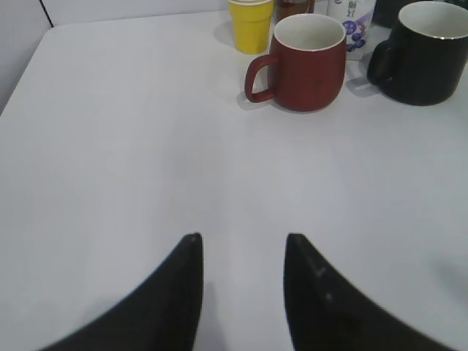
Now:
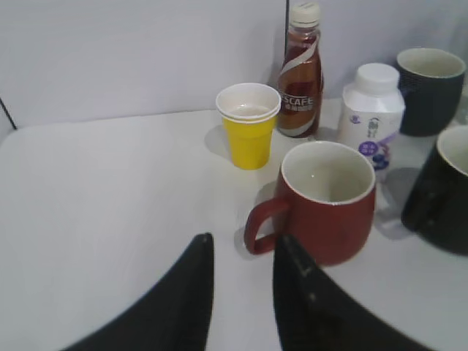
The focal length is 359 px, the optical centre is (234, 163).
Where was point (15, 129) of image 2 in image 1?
[52, 26]
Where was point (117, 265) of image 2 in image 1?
[148, 114]
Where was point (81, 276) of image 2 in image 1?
[121, 120]
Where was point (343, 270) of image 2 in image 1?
[319, 115]
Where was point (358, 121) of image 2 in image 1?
[340, 1]
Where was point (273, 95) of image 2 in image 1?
out of view
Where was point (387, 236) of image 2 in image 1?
[357, 95]
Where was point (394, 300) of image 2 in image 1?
[355, 131]
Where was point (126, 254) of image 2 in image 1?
[154, 108]
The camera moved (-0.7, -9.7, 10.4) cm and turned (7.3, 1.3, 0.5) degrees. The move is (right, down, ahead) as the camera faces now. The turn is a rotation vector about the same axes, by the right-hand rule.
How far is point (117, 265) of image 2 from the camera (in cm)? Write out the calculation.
In image 1: (148, 114)
Lens distortion: small
Corrected for the turn = (148, 114) rotated by (-7.3, -1.3, -0.5) degrees = (140, 161)
Shift in y = 161 - 265 = -104 px
Pixels from centre = 161 - 163 = -2 px
Depth = (focal length * move down - pixels from centre * move ahead) / shift = (359 * (-9.7) - (-2) * 10.4) / (-104) = (-3482.3 - (-20.8)) / (-104) = -3461.5 / (-104) = 33.3 cm
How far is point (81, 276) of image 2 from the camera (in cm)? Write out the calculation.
In image 1: (121, 120)
Lens distortion: small
Corrected for the turn = (121, 120) rotated by (-7.3, -1.3, -0.5) degrees = (113, 167)
Shift in y = 167 - 276 = -109 px
Pixels from centre = 167 - 163 = 4 px
Depth = (focal length * move down - pixels from centre * move ahead) / shift = (359 * (-9.7) - 4 * 10.4) / (-109) = (-3482.3 - 41.6) / (-109) = -3523.9 / (-109) = 32.3 cm
